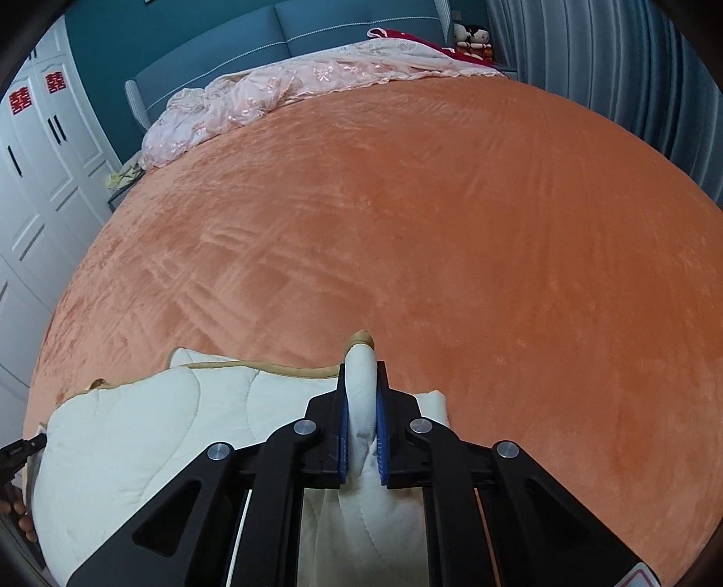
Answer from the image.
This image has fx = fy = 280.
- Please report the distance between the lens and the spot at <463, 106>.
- 20.0 inches
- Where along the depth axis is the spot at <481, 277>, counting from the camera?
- 8.2 inches
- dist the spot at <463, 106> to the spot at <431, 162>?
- 13.8 inches
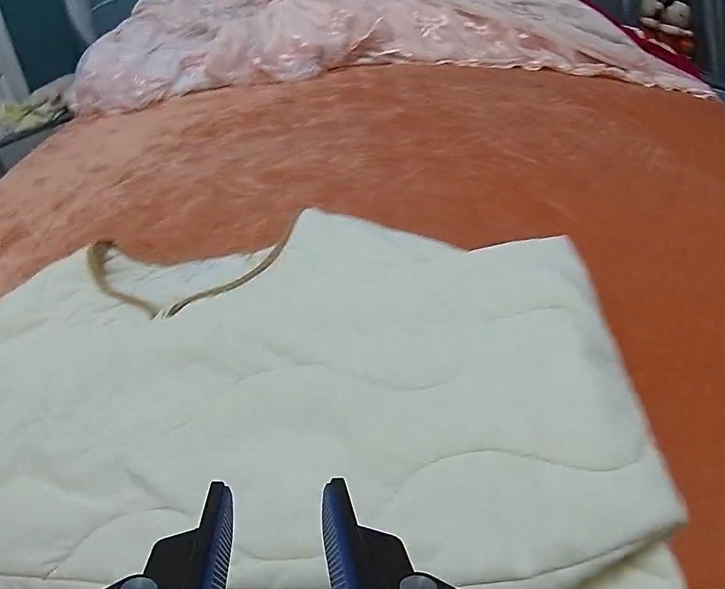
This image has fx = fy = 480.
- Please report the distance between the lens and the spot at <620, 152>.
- 21.5 inches
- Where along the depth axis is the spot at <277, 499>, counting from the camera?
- 7.0 inches
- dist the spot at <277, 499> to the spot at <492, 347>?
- 4.9 inches
